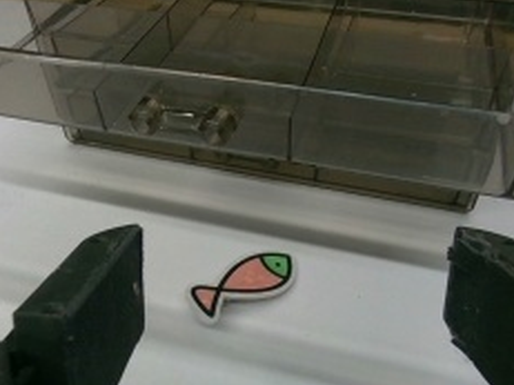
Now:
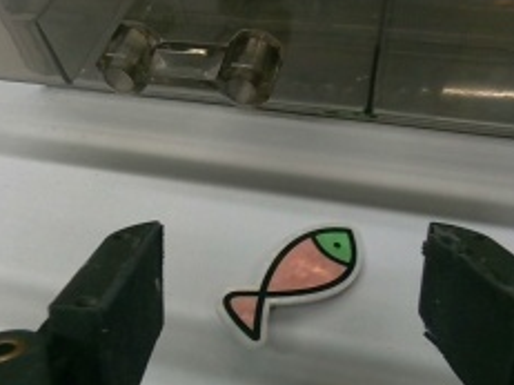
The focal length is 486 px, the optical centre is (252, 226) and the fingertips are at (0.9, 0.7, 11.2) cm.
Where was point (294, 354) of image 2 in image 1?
[241, 333]
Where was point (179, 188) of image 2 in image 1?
[166, 220]
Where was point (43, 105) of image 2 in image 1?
[69, 156]
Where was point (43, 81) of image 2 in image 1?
[84, 130]
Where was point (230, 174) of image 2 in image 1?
[205, 214]
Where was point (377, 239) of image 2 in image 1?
[308, 263]
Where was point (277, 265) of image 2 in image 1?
[232, 273]
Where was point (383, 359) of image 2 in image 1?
[306, 341]
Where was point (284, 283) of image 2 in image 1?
[235, 284]
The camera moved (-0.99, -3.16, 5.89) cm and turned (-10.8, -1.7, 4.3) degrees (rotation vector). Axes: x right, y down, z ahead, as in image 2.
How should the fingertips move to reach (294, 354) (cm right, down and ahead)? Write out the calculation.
Match in image 1: (241, 333)
Lens distortion: small
Without the rotation = (241, 333) rotated by (10.8, 1.7, -4.3) degrees = (260, 240)
Disparity in y = 240 - 354 = -114 px
Pixels from centre = 240 - 226 = 14 px
Depth = (focal length * move down - pixels from centre * move ahead) / disparity = (486 * (-3.16) - 14 * 5.89) / (-114) = (-1535.76 - 82.46) / (-114) = -1618.22 / (-114) = 14.2 cm
Right of the camera = (x - centre x) * depth / focal length = (294 - 252) * 14.2 / 486 = 1.2 cm
Down from the camera = (y - centre y) * depth / focal length = (354 - 226) * 14.2 / 486 = 3.7 cm
Offset = (right, down, depth) - fingertips = (1.2, 3.7, 14.2) - (0.9, 0.7, 11.2) = (0.3, 3.0, 3.0) cm
Between the fingers? no
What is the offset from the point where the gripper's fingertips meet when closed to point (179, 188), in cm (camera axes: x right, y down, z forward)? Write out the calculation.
Match in image 1: (166, 220)
Lens distortion: small
Without the rotation = (166, 220) rotated by (10.8, 1.7, -4.3) degrees = (176, 133)
Disparity in y = 133 - 188 = -55 px
Pixels from centre = 133 - 226 = -93 px
Depth = (focal length * move down - pixels from centre * move ahead) / disparity = (486 * (-3.16) - (-93) * 5.89) / (-55) = (-1535.76 - (-547.77)) / (-55) = -987.99 / (-55) = 18.0 cm
Right of the camera = (x - centre x) * depth / focal length = (179 - 252) * 18.0 / 486 = -2.7 cm
Down from the camera = (y - centre y) * depth / focal length = (188 - 226) * 18.0 / 486 = -1.4 cm
Offset = (right, down, depth) - fingertips = (-2.7, -1.4, 18.0) - (0.9, 0.7, 11.2) = (-3.6, -2.1, 6.8) cm
Between the fingers? no
